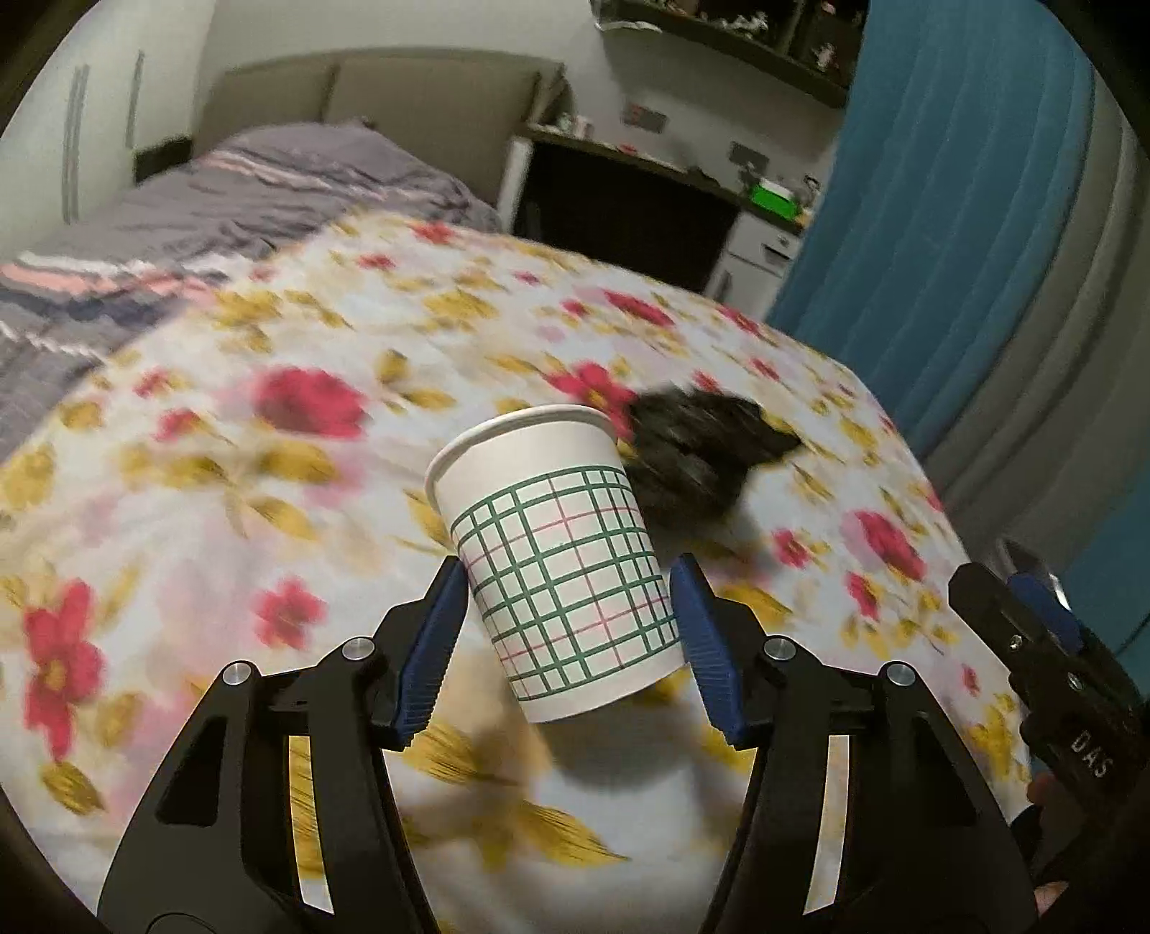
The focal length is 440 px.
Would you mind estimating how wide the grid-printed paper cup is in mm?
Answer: 48 mm.
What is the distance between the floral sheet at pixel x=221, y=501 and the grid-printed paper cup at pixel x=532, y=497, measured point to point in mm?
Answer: 163 mm.
